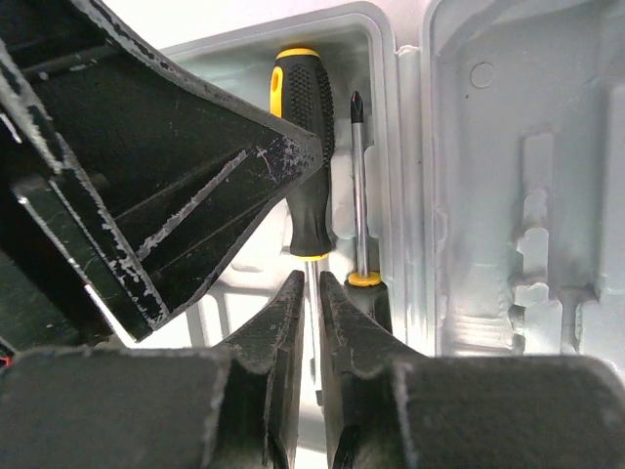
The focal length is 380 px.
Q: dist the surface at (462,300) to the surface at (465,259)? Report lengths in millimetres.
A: 18 mm
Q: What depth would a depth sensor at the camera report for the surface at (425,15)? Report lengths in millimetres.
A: 126 mm
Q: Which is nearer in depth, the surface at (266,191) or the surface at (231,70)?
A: the surface at (266,191)
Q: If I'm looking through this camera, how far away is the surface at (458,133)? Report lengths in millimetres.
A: 146 mm
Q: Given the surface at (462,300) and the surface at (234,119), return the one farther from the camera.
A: the surface at (462,300)
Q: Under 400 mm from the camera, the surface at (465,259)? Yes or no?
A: yes
